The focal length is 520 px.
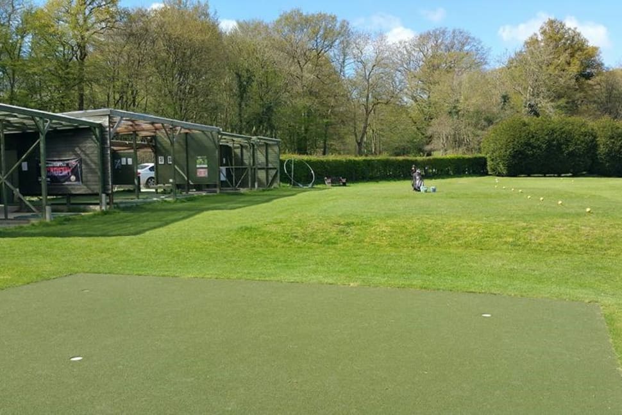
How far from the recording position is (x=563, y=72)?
55531 millimetres

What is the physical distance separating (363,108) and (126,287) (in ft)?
167

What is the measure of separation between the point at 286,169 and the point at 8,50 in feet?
65.4

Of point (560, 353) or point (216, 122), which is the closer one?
point (560, 353)

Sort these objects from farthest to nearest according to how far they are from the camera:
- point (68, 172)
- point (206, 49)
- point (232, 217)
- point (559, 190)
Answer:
point (206, 49)
point (559, 190)
point (68, 172)
point (232, 217)

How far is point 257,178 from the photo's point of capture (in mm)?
28969

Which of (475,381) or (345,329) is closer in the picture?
(475,381)

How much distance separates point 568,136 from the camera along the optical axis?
47.2 metres

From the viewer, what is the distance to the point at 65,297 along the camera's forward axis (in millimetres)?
6512

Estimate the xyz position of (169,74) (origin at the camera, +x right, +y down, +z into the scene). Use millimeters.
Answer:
(-10556, -9910, 38938)

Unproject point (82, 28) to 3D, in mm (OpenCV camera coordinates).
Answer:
(-15204, -11899, 34688)

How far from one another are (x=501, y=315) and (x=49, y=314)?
4937 millimetres

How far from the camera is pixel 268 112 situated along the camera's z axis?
1848 inches

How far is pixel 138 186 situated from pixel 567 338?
796 inches

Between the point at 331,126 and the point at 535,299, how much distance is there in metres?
47.6

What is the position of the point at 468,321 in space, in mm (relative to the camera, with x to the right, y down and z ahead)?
(1637, 1187, 5422)

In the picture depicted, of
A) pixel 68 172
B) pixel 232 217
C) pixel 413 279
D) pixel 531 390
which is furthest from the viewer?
pixel 68 172

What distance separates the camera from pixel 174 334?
4.96 metres

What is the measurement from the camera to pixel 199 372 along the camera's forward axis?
13.0ft

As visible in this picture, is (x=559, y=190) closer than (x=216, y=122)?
Yes

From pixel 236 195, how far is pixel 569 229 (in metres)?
15.6

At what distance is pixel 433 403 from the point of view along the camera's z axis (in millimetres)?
3428

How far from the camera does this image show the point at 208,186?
2680 cm
